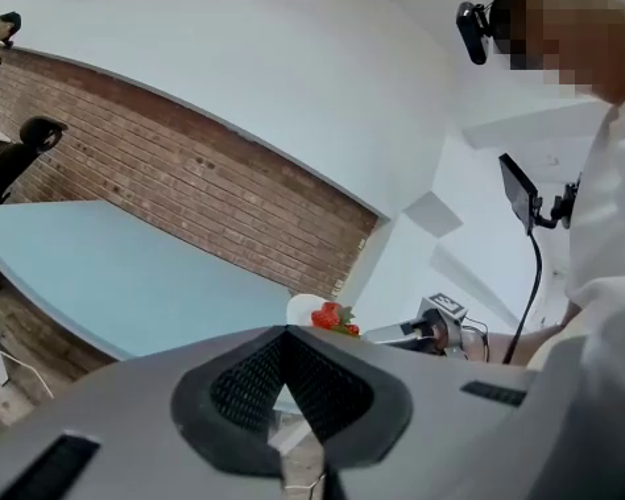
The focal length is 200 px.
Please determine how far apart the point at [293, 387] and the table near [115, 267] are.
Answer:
25.8 inches.
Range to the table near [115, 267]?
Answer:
16.8 inches.
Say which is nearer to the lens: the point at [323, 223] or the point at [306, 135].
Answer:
The point at [306, 135].
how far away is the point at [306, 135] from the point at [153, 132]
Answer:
33.1 inches.
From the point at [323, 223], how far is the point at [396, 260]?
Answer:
19.3 inches.
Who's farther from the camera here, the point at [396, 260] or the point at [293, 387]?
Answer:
The point at [396, 260].
